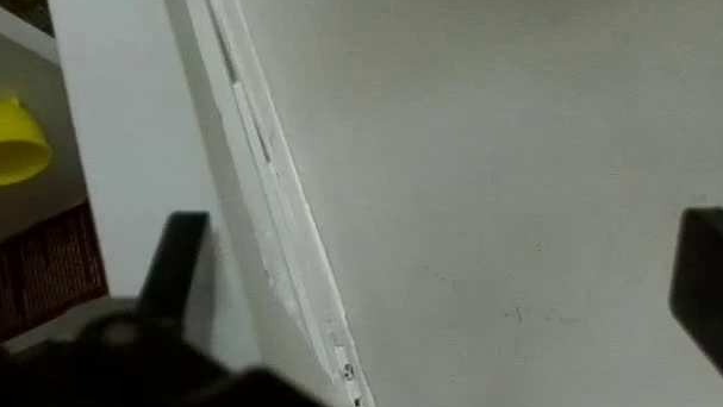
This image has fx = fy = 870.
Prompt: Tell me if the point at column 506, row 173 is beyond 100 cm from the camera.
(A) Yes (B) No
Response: (B) No

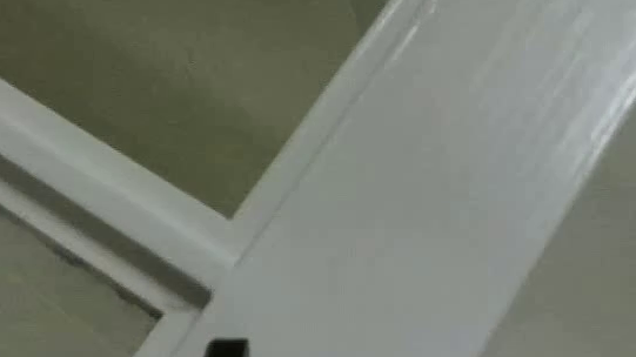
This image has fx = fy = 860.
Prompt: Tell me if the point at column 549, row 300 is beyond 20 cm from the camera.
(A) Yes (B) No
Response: (A) Yes

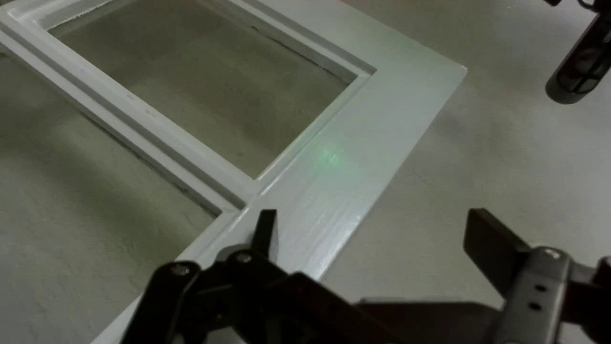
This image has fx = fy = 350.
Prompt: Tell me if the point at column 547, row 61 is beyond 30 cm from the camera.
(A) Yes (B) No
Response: (A) Yes

